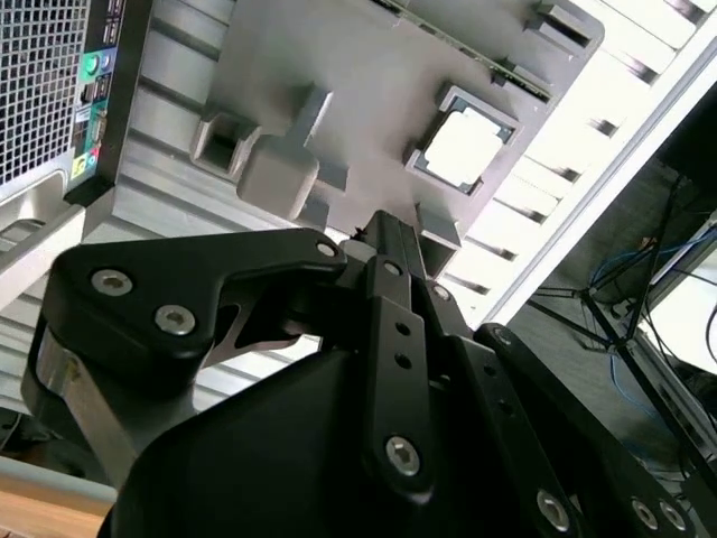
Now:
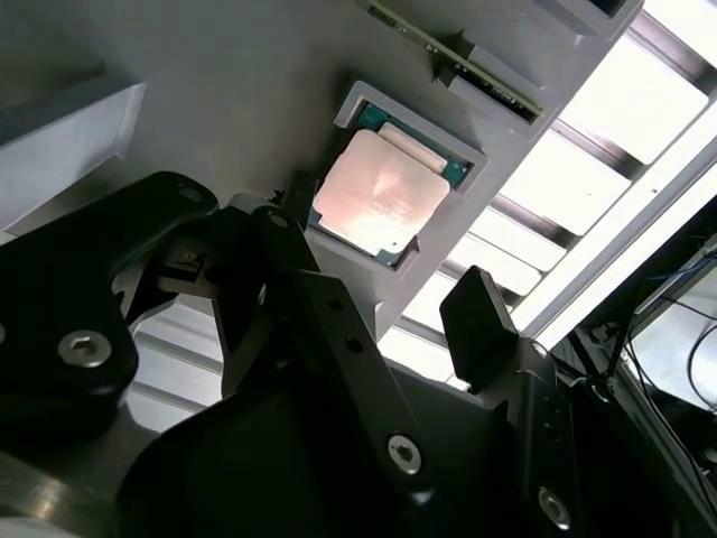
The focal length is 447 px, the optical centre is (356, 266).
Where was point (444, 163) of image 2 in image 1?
[498, 128]
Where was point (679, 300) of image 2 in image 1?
[693, 273]
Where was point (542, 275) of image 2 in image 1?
[558, 200]
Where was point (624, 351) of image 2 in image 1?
[643, 322]
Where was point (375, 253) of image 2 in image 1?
[458, 185]
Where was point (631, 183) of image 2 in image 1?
[609, 138]
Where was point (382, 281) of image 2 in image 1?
[460, 205]
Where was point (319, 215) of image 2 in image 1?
[427, 162]
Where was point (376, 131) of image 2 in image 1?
[462, 112]
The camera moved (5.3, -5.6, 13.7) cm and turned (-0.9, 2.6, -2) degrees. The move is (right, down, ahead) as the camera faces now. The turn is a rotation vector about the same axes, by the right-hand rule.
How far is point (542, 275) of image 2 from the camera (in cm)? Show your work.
Same point in image 1: (558, 200)
Lens distortion: small
With the camera's turn undone = (558, 200) rotated by (0.9, -2.6, 2) degrees = (537, 201)
Parallax in y = 201 - 275 = -74 px
Pixels from centre = 201 - 266 = -65 px
Depth = (focal length · move down - pixels from centre · move ahead) / parallax = (447 · (-5.6) - (-65) · 13.7) / (-74) = (-2503.2 - (-890.5)) / (-74) = -1612.7 / (-74) = 21.8 cm
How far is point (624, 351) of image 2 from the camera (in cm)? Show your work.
Same point in image 1: (643, 322)
Lens distortion: small
With the camera's turn undone = (643, 322) rotated by (0.9, -2.6, 2) degrees = (613, 323)
Parallax in y = 323 - 351 = -28 px
Pixels from centre = 323 - 266 = 57 px
Depth = (focal length · move down - pixels from centre · move ahead) / parallax = (447 · (-5.6) - 57 · 13.7) / (-28) = (-2503.2 - 780.9) / (-28) = -3284.1 / (-28) = 117.3 cm
